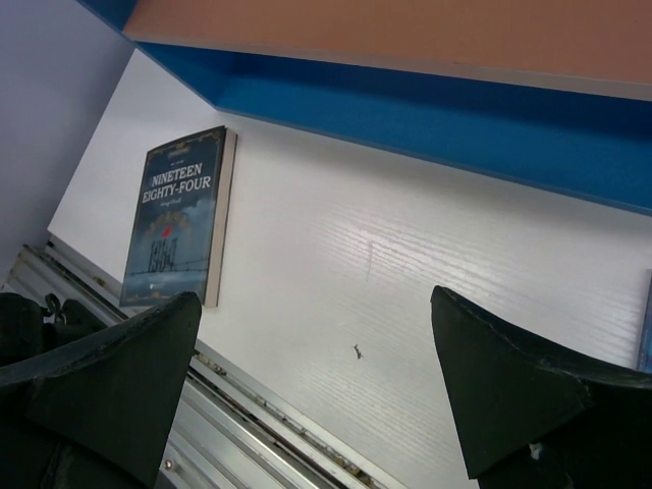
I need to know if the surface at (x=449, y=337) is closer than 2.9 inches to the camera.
No.
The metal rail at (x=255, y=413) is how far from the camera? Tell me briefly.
Depth: 14.9 inches.
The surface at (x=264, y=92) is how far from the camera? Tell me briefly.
About 18.4 inches.
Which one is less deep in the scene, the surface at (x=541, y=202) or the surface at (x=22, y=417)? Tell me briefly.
The surface at (x=22, y=417).
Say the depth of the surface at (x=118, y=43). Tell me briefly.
Around 26.1 inches.
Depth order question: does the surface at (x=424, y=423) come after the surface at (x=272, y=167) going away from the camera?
No.
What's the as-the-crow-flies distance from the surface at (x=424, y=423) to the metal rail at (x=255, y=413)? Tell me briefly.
roughly 6.4 inches
